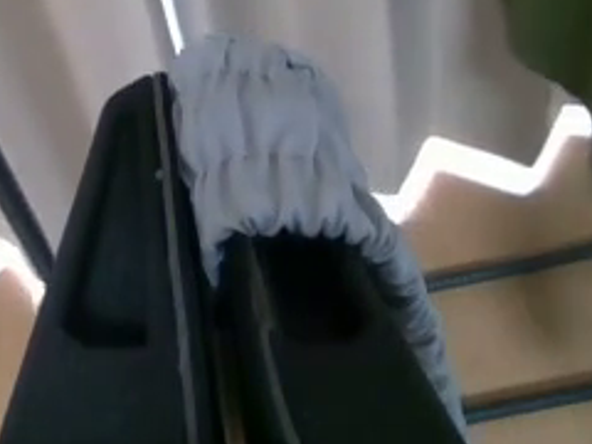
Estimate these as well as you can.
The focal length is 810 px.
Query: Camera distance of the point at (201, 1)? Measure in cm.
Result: 74.5
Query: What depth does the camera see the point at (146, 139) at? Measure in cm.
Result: 9.4
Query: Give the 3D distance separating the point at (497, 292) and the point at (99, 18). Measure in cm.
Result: 56.6
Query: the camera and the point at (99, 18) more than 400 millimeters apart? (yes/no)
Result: Yes
